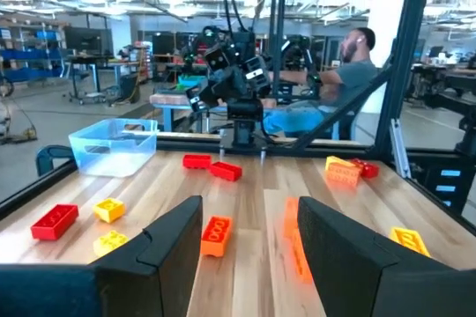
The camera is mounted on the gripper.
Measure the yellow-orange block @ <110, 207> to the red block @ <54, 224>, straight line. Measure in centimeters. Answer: 7.8 cm
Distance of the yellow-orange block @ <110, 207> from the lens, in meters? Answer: 0.441 m
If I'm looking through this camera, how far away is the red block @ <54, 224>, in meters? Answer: 0.395 m
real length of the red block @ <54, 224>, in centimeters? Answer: 6.8 cm
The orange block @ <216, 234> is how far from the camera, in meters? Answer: 0.384 m
